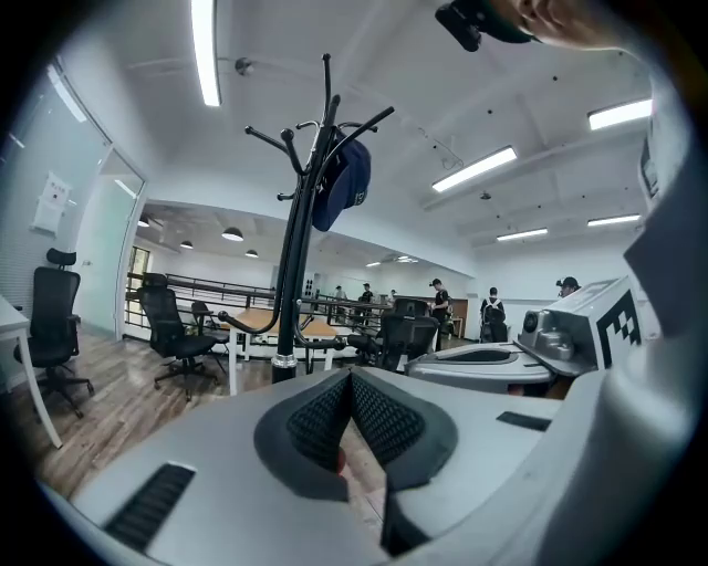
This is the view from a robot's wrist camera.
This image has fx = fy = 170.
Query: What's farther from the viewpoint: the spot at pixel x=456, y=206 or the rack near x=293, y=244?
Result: the spot at pixel x=456, y=206
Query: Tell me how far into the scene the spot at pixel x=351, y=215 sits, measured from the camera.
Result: ~289.8 cm
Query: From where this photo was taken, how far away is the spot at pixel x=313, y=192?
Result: ~32.5 cm
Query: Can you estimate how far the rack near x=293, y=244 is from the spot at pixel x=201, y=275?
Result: ~522.7 cm
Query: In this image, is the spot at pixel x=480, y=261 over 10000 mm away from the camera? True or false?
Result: false
